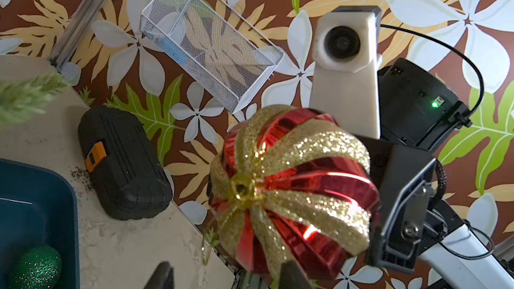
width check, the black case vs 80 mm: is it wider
yes
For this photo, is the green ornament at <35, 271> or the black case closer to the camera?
green ornament
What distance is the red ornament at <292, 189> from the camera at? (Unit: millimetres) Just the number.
106
